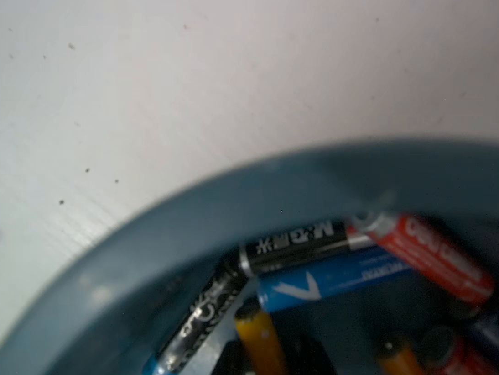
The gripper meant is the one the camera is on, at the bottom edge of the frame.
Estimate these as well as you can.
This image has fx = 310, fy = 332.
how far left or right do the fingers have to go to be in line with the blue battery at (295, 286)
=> right 0.3 in
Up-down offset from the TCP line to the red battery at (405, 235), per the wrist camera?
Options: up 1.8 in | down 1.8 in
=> up 1.8 in
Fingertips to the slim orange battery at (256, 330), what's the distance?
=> 0.7 in
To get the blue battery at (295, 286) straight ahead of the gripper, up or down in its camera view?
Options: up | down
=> up
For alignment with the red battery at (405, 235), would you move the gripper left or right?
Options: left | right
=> right
